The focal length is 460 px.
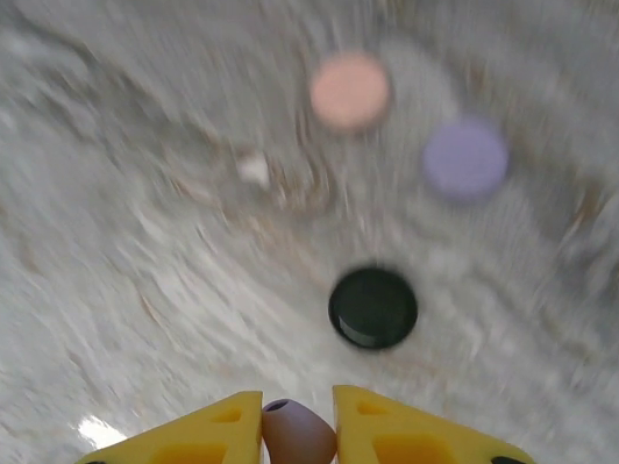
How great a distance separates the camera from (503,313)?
0.26 metres

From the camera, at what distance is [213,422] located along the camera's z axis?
7.5 centimetres

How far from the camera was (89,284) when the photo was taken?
293mm

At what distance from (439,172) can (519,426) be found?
0.472ft

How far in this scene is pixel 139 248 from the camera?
29.5cm

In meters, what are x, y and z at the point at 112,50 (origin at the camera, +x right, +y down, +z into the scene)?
(-0.148, -0.137, 0.336)

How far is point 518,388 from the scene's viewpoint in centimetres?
24.6

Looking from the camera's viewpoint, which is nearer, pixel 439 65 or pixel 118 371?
pixel 118 371

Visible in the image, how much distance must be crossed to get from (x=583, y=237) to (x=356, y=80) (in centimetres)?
16.1

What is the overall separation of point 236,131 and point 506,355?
8.46 inches

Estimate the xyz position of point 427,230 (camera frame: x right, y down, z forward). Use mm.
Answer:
(70, -1, 273)

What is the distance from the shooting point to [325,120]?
11.25 inches

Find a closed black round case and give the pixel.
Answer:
(372, 305)

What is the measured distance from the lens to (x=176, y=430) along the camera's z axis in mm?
72

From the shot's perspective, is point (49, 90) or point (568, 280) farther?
point (49, 90)

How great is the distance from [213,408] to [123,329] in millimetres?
227

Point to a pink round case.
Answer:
[349,90]

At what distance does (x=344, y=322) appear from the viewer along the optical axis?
0.814 ft

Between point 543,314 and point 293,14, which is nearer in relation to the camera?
point 543,314

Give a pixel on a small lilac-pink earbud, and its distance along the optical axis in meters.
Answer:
[298, 449], 0.084 meters
